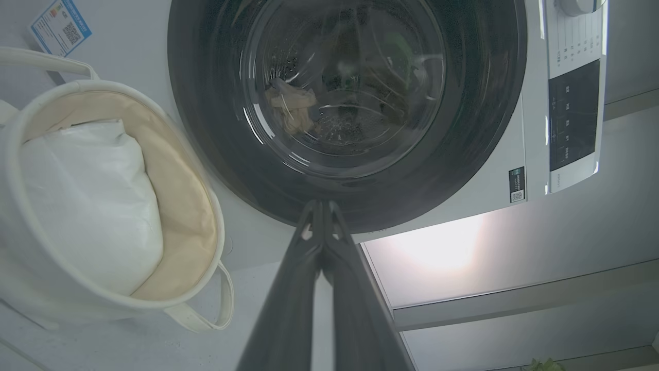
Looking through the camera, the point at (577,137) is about 15.4 in away.
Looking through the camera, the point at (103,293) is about 10.6 in away.
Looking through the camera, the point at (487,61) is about 13.7 in away.
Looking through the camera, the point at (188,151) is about 17.9 in away.
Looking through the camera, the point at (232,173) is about 18.2 in away.
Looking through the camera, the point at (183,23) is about 13.6 in away.
